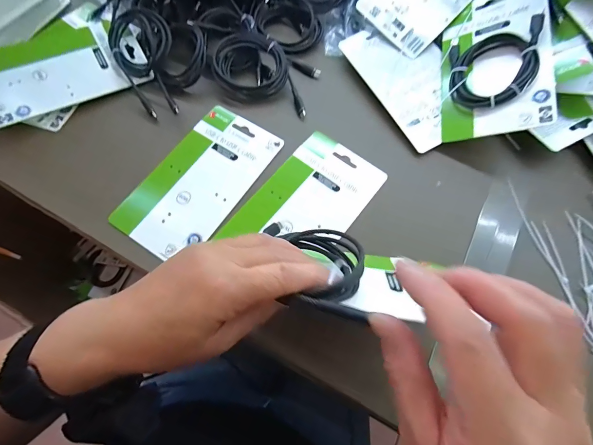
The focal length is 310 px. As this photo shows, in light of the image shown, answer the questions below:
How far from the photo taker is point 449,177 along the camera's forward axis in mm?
340

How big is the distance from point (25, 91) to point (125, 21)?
0.144 meters

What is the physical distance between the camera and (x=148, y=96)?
14.36 inches

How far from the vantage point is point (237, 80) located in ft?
1.274

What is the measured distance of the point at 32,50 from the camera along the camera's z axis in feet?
1.359

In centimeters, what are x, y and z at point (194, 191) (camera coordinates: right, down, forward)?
(-10.8, -3.3, 33.1)

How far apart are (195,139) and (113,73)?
0.144 meters

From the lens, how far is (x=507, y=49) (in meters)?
0.328

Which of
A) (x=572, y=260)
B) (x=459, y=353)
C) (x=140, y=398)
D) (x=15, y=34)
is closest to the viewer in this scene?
(x=459, y=353)

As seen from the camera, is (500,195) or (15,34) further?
(15,34)

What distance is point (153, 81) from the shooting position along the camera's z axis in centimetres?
39.0

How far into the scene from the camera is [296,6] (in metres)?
0.431

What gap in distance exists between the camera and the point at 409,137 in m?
0.354

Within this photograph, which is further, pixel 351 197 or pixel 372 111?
pixel 372 111

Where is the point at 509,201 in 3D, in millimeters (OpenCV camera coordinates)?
(227, -23, 333)

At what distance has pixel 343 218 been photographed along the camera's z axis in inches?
12.75

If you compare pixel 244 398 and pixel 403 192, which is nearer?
pixel 403 192

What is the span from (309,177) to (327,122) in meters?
0.079

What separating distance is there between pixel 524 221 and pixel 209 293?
0.321m

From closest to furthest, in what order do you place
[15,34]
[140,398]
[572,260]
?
[572,260]
[140,398]
[15,34]

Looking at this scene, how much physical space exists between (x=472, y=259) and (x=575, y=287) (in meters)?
0.096

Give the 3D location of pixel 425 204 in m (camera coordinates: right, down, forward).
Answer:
(0.137, -0.019, 0.331)

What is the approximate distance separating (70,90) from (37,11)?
0.472ft
